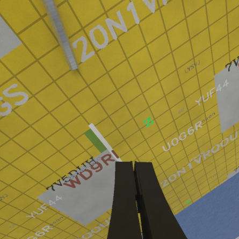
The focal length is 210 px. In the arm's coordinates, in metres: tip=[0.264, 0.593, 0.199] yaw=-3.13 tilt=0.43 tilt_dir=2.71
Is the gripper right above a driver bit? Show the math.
Driver bit: at (60, 33)
Where the gripper would land: (77, 82)
Gap right in the picture ≈ -0.011 m
Gap up in the picture ≈ 0.039 m
Picture right, in the arm's axes = (cos(yaw), sin(yaw)) = (cos(-3.13), sin(-3.13)) = (-1.000, -0.012)
Picture up, in the arm's axes = (-sin(yaw), cos(yaw)) = (0.012, -1.000)
Move = gap right × picture right + gap up × picture up = -0.011 × (-1.000, -0.012) + 0.039 × (0.012, -1.000) = (0.011, -0.039) m
Target = tip + move = (0.264, 0.593) + (0.011, -0.039) = (0.275, 0.554) m
Distance to move = √(0.011² + (-0.039)²) = 0.041 m
Lined up (within 0.02 m)? 0.041 ≥ 0.02, so no
